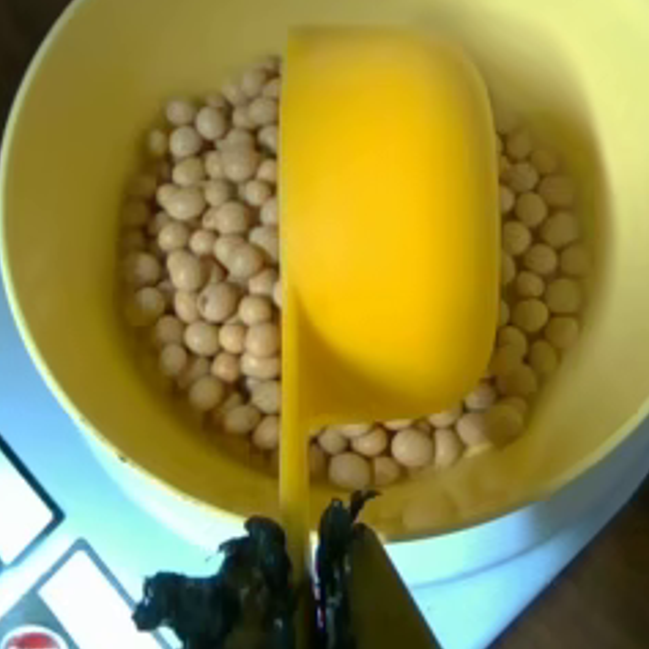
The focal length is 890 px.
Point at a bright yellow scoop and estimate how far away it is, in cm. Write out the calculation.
Pixel: (387, 182)
Edge pixels: (283, 295), (497, 295)
Size in the image = 497 − 283 = 214 px
Actual size ≈ 3.0 cm
Depth = focal length × actual size / size in the image = 890 × 3.0 / 214 = 12.5 cm
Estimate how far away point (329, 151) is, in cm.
11.7
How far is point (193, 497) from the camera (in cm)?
13.5
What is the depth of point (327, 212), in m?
0.116
